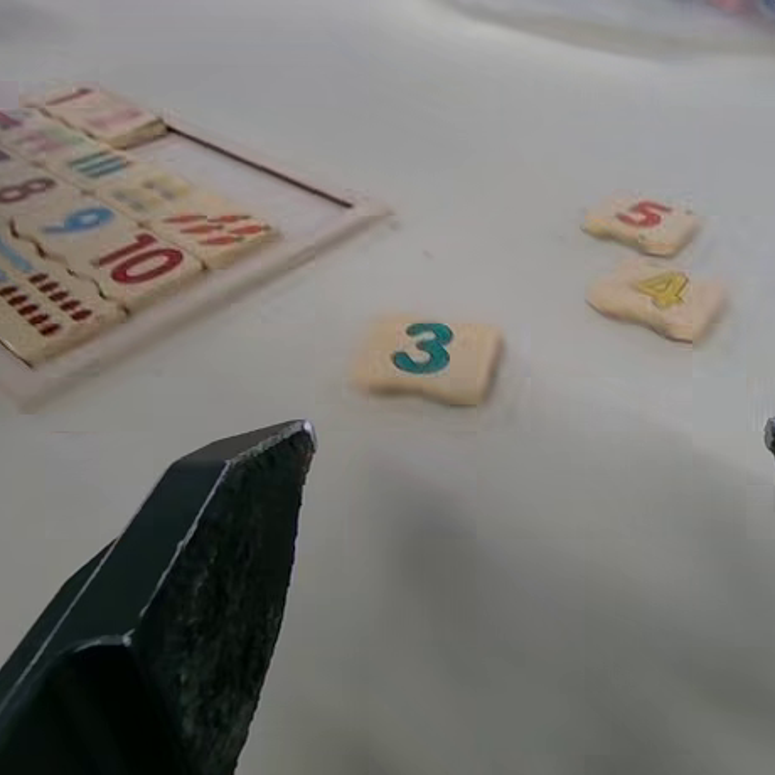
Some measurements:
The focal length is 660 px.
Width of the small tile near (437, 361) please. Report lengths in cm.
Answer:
4
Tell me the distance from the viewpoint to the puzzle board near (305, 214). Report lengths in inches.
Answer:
9
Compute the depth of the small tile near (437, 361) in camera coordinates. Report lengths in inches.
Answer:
7
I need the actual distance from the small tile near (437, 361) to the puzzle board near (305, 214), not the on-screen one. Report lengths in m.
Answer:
0.09
